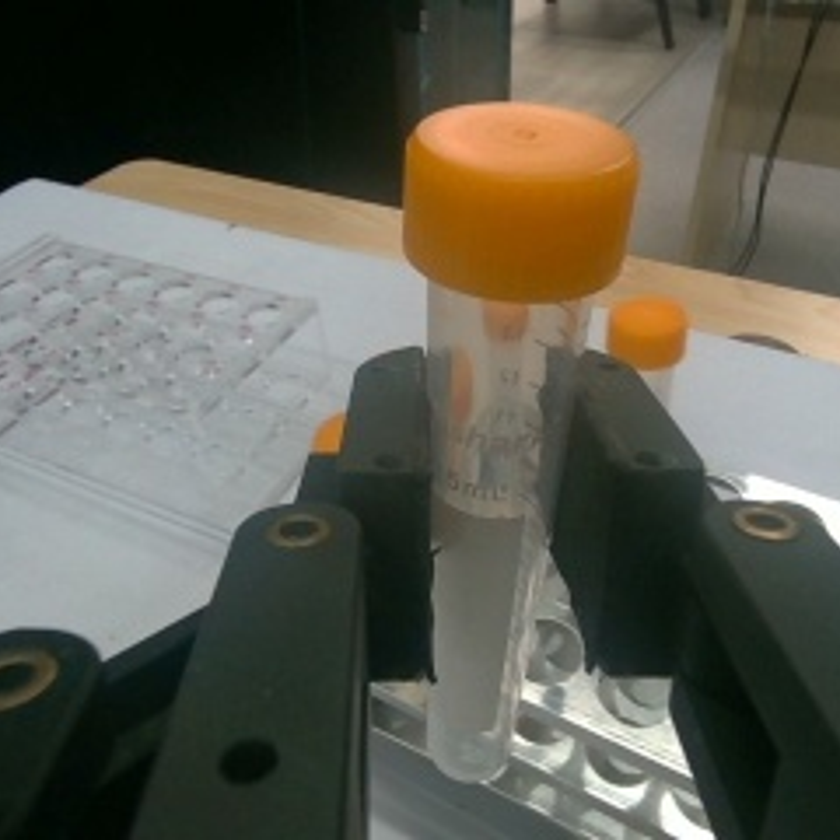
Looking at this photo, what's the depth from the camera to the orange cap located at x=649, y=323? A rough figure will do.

8 in

